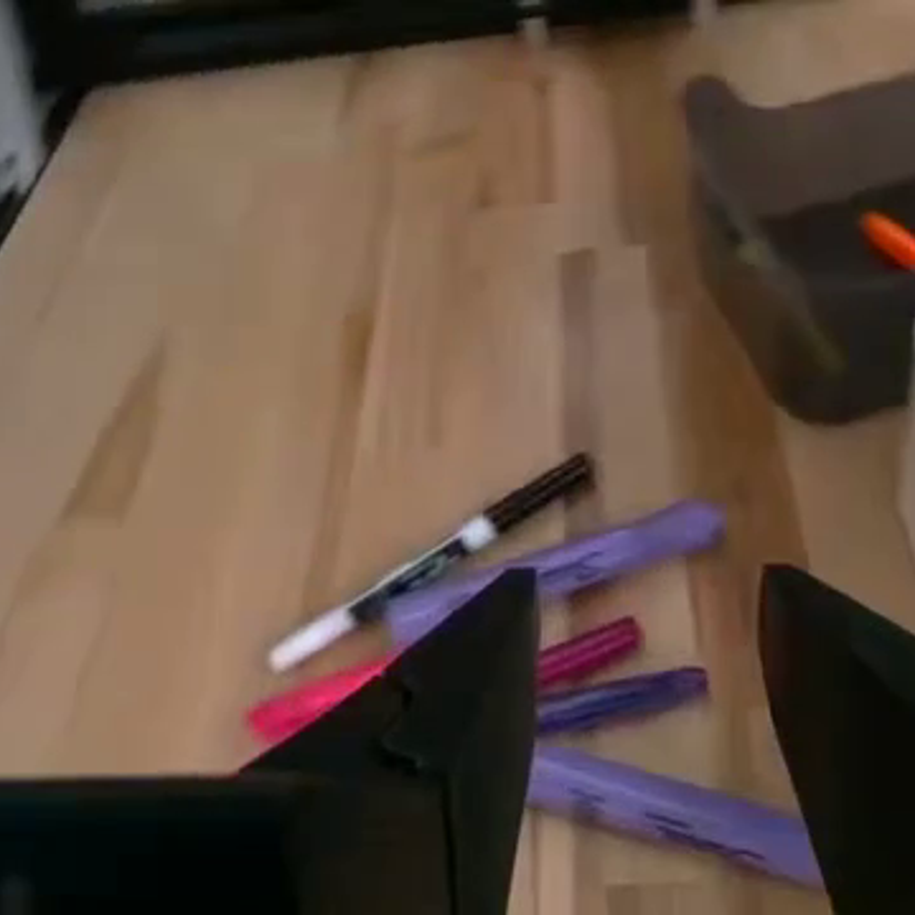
fingertips to the loose markers at pixel (639,697) along approach axis: 127 mm
